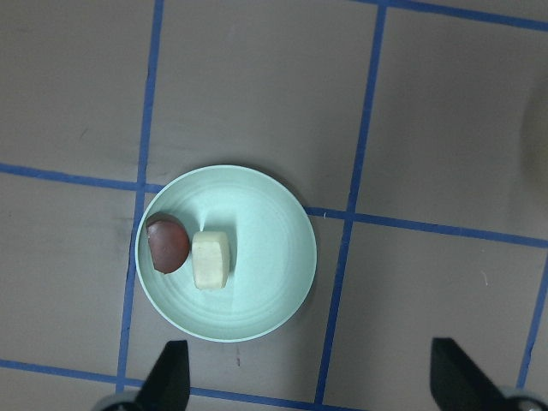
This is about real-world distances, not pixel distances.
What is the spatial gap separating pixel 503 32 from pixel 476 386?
1.480 feet

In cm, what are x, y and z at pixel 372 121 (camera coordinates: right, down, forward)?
(10.8, -9.5, 44.9)

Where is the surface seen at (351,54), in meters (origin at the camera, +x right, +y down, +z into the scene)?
(0.082, -0.168, 0.441)

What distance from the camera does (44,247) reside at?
0.46 meters

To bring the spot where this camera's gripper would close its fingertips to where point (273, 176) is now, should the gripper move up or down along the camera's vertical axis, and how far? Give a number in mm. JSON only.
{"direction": "up", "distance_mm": 91}

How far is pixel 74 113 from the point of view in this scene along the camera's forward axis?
1.467ft

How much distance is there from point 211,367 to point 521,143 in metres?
0.45

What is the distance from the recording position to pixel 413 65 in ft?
1.45

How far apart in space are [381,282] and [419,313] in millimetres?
61

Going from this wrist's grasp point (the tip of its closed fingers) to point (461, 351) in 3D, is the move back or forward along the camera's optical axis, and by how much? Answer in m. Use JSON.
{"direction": "back", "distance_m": 0.027}

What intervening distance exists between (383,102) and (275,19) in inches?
5.95

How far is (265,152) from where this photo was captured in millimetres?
453

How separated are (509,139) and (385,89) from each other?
6.03 inches

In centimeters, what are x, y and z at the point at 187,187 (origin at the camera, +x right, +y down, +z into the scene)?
(-10.1, -2.0, 44.5)

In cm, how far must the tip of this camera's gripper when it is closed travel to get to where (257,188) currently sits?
30.2

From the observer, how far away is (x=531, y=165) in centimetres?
45.5

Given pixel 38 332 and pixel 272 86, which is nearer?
pixel 272 86

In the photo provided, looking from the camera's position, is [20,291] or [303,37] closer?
[303,37]

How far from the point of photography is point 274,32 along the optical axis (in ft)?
1.44

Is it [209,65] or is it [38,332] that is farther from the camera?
[38,332]

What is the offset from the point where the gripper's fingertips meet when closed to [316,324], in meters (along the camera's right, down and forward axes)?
(0.034, 0.086, 0.315)

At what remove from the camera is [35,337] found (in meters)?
0.48

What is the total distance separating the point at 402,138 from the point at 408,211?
0.09 metres

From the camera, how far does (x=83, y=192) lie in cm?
45.7

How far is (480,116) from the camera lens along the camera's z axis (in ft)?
1.47
